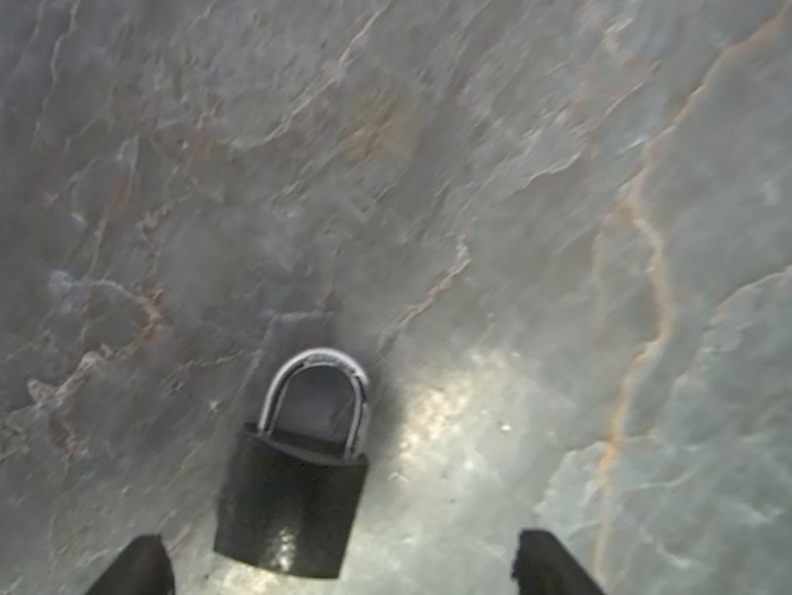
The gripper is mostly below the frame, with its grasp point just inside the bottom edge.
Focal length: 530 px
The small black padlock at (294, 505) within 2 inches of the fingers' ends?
Yes.
